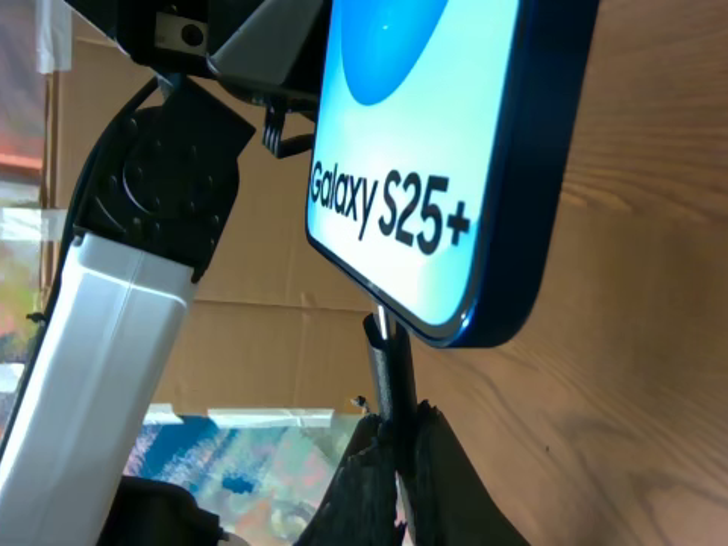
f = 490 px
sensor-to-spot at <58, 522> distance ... 24 cm
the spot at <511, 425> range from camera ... 56 cm
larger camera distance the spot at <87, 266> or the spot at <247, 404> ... The spot at <247, 404>
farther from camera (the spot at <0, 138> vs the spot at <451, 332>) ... The spot at <0, 138>
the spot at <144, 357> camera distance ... 23 cm
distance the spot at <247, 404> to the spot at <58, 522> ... 71 cm
